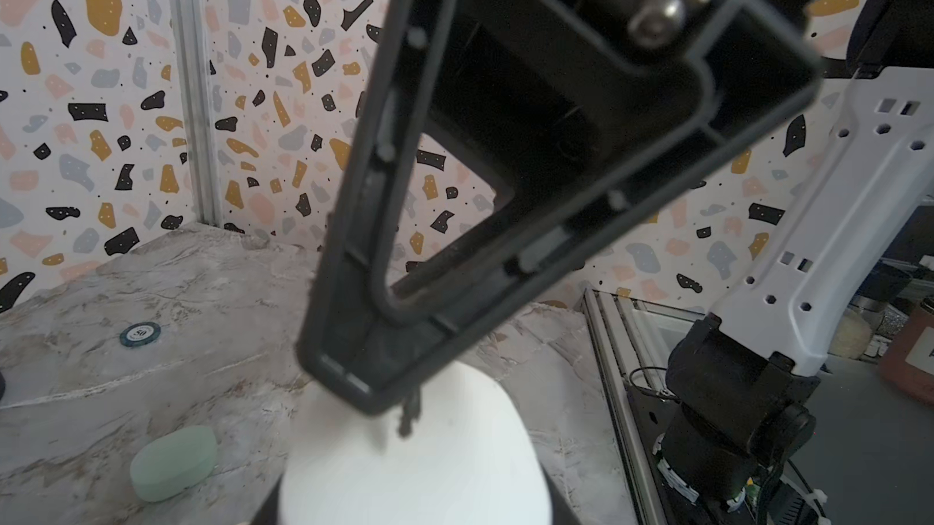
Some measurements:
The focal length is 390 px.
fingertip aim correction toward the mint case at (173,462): 0.18m to the left and 0.20m down
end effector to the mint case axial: 0.13m
